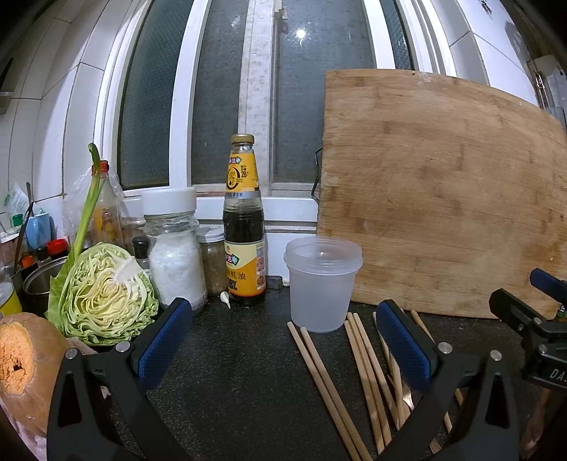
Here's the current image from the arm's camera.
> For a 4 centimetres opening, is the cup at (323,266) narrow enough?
No.
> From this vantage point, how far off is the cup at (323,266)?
~22.5 centimetres.
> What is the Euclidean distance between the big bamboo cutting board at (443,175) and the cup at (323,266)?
~21.8 centimetres.
